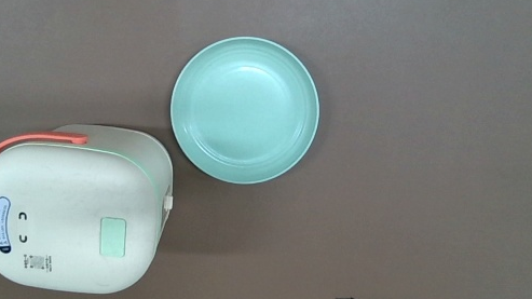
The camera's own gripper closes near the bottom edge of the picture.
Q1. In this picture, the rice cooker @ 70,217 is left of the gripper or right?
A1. Left

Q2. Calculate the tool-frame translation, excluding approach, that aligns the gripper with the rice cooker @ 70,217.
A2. Left: 16.9 cm, down: 4.8 cm

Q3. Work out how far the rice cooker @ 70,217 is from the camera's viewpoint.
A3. 42.8 cm

